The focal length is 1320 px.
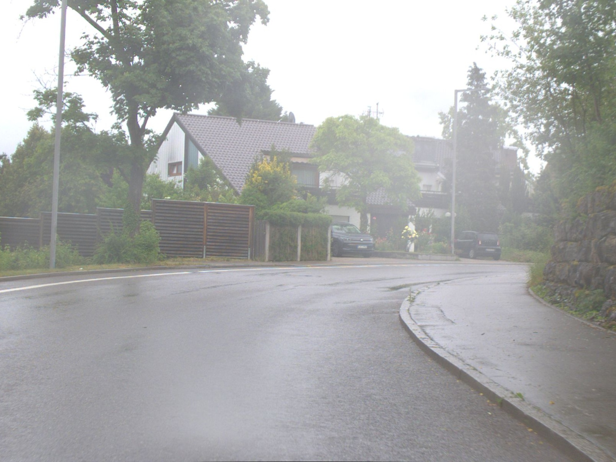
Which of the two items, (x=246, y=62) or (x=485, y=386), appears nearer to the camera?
(x=485, y=386)

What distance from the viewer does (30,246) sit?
119 ft

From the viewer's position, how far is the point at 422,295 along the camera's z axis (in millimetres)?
23929

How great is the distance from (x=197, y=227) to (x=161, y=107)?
6.93 m

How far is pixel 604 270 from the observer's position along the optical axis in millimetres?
20670

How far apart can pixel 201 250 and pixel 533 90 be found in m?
18.0

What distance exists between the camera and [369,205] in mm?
65411

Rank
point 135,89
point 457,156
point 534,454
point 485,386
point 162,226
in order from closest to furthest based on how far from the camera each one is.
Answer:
point 534,454
point 485,386
point 135,89
point 162,226
point 457,156

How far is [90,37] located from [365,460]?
3489 centimetres

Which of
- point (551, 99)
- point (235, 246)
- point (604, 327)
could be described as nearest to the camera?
point (604, 327)

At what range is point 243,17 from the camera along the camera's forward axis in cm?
4064

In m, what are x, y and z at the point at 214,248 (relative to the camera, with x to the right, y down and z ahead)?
(-3.44, 0.64, 48.34)

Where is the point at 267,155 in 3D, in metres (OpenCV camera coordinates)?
(-1.79, -3.34, 58.57)

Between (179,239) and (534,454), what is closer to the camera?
(534,454)

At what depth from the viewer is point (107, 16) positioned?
128 feet

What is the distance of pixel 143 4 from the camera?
39912mm

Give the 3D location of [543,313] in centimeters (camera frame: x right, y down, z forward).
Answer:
(346, 121, 1942)

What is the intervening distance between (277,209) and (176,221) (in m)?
5.35

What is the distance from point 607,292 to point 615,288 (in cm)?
21

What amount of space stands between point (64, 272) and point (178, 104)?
1087 cm

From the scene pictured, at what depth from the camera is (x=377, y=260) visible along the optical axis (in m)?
54.7

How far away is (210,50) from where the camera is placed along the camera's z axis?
1557 inches
